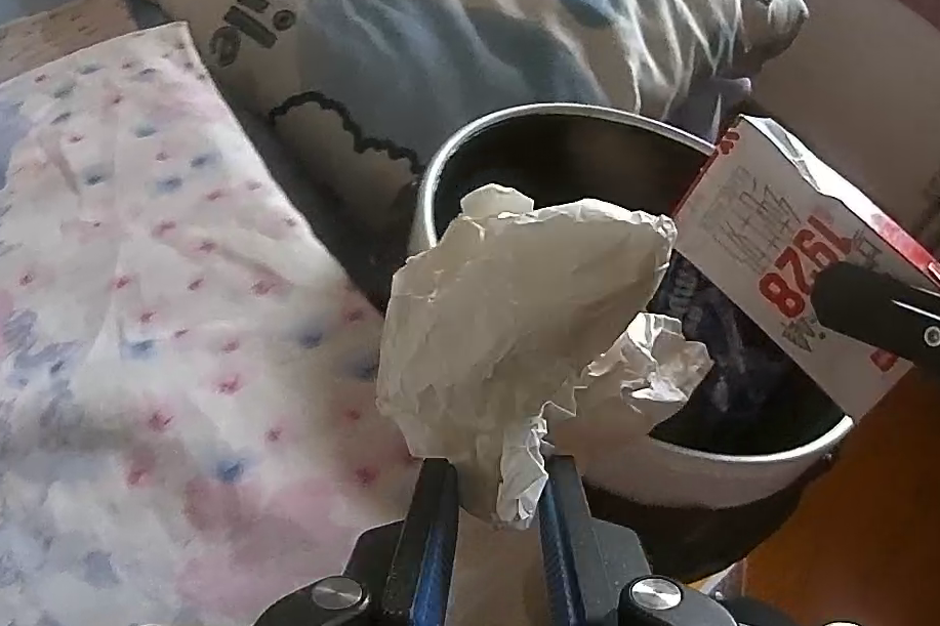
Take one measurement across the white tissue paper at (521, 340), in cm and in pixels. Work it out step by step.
Physical size ~ 6.0 cm
Edge pixels: (403, 432), (672, 226)
Size in pixels = sqrt((672 - 403)**2 + (432 - 226)**2) = 339 px
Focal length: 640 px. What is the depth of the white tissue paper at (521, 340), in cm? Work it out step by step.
Depth = focal length * physical size / size in pixels = 640 * 6.0 / 339 = 11.3 cm
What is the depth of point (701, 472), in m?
0.18
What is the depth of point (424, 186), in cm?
22.8
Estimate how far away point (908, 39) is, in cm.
111.9
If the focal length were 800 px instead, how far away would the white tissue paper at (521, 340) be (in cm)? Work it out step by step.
Depth = focal length * physical size / size in pixels = 800 * 6.0 / 339 = 14.2 cm
